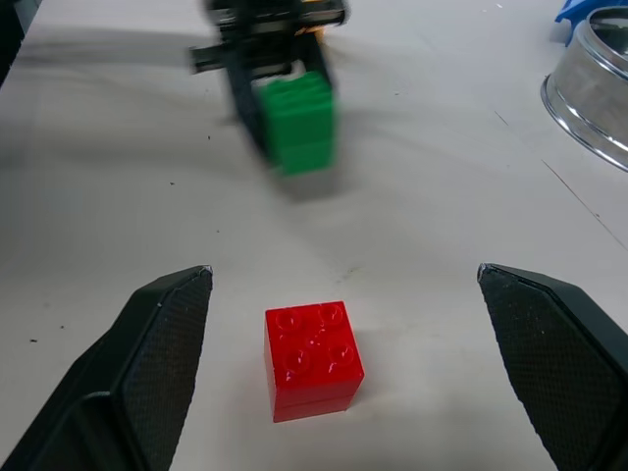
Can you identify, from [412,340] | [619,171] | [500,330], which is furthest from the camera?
[619,171]

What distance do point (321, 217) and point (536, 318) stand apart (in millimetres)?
161

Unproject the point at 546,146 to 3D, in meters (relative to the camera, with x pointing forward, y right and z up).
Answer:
(0.330, 0.204, 0.075)

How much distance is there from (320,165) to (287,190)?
39 millimetres

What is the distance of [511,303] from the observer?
8.7 centimetres

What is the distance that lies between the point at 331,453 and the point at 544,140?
0.319 metres

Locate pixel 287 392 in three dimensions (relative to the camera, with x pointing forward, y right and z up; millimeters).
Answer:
(128, -7, -52)

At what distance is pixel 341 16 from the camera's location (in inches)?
9.35

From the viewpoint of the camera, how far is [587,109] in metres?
0.347

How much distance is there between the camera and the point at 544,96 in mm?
391

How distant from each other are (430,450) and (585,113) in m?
0.347

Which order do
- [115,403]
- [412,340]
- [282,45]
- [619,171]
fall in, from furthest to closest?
1. [619,171]
2. [282,45]
3. [412,340]
4. [115,403]

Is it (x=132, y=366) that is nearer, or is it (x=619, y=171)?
(x=132, y=366)

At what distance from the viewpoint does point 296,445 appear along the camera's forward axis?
0.485 ft

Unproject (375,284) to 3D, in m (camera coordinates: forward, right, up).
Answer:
(0.205, 0.035, -0.027)

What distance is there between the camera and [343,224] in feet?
0.756

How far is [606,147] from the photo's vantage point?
33.9 centimetres

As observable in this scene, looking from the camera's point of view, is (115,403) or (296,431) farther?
(296,431)

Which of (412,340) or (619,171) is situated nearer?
(412,340)

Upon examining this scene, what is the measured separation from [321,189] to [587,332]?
7.48 inches

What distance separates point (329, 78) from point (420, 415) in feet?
0.594

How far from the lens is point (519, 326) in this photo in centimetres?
8.4

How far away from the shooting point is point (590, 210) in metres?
0.279
